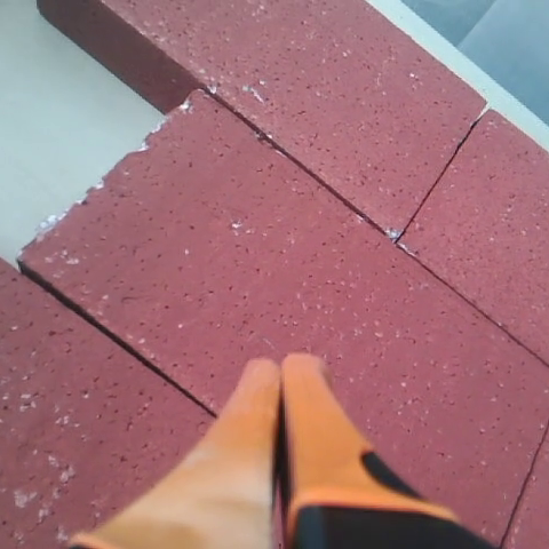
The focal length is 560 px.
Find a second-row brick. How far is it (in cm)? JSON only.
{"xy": [300, 287], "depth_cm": 25.7}
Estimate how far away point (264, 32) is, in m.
0.299
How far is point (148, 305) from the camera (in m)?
0.234
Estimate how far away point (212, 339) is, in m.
0.237
